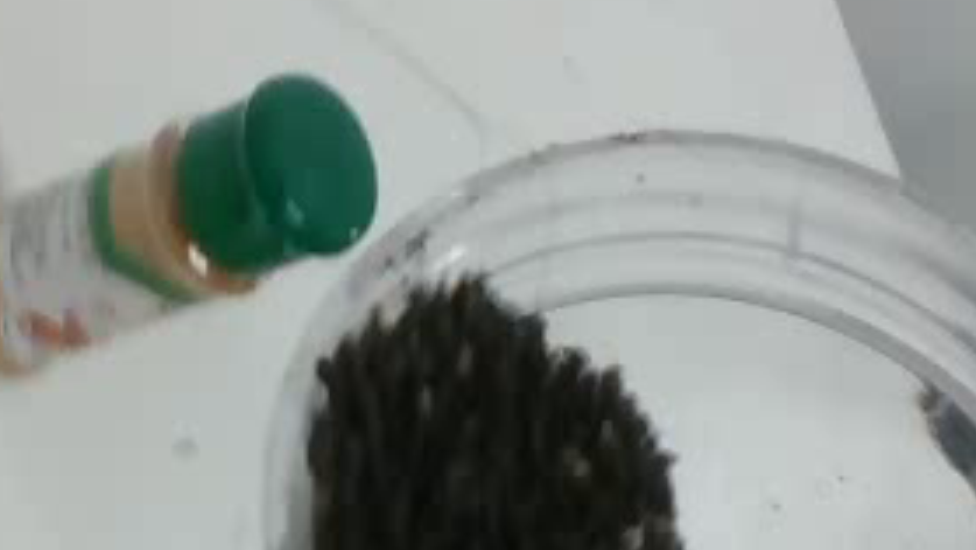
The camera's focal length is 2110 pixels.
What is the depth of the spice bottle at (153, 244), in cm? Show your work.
Physical size ≈ 3.3 cm
Opposite edges: (114, 154), (180, 305)
Size in pixels = √((180 - 114)² + (305 - 154)²) = 165 px
Depth = focal length × physical size / size in pixels = 2110 × 3.3 / 165 = 42.2 cm
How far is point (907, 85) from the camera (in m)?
1.202
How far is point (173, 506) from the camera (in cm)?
50.1
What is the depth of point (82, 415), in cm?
48.4
